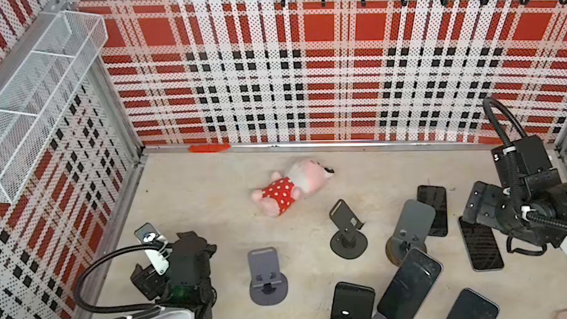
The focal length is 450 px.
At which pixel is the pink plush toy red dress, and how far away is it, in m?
(307, 177), 1.081 m
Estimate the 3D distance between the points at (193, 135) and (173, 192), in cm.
19.0
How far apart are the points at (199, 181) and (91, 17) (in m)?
0.44
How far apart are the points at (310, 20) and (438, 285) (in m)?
0.61
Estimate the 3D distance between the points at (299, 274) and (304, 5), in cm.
58.1
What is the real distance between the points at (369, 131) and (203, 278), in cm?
68.3
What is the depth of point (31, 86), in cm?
81.9
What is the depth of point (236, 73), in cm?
110.6
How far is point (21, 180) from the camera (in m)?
0.68
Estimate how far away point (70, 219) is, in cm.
98.0
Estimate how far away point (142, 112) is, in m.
1.18
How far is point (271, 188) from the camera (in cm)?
107.3
